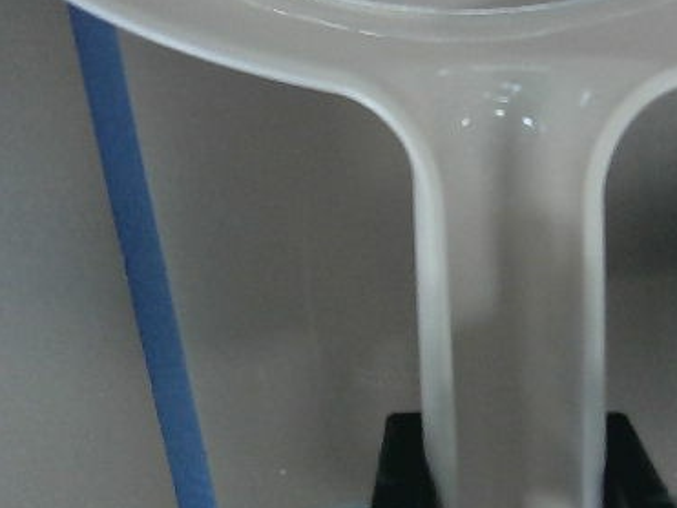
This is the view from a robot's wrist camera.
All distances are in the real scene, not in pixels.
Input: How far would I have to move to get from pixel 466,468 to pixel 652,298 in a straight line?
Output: 10.2 cm
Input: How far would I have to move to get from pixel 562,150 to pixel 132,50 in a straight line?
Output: 12.1 cm
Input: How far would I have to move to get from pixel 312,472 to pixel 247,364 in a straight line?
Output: 3.5 cm
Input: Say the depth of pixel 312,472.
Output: 23.8 cm
